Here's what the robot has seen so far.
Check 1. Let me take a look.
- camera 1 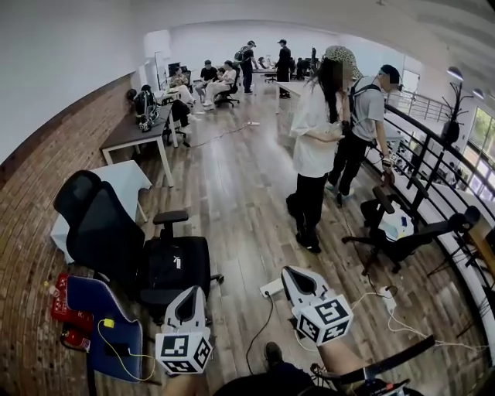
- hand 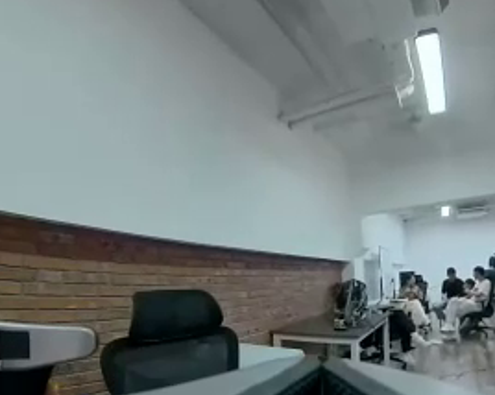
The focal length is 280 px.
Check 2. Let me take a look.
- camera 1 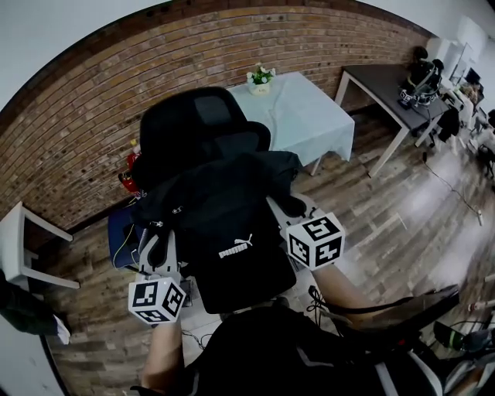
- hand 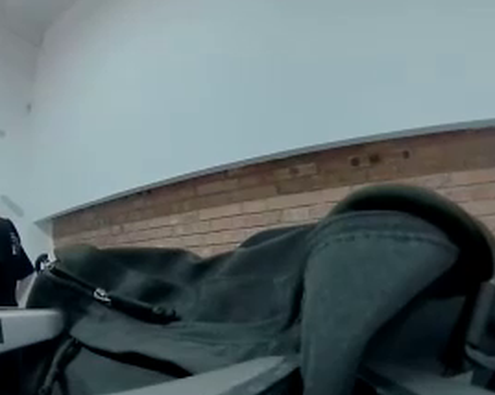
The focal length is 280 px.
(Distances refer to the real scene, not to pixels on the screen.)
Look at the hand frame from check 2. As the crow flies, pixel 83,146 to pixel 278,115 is 4.0 feet.
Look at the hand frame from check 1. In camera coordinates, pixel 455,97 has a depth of 9.1 feet.
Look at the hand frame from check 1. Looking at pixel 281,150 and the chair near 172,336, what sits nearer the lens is the chair near 172,336.
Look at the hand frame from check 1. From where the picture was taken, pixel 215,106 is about 6.6 feet away.
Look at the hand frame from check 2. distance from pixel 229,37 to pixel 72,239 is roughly 5.6 feet
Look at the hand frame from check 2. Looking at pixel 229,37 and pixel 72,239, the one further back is pixel 72,239.
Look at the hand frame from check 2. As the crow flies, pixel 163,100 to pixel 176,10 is 1.6 feet.
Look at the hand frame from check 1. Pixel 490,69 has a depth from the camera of 7.3 feet.
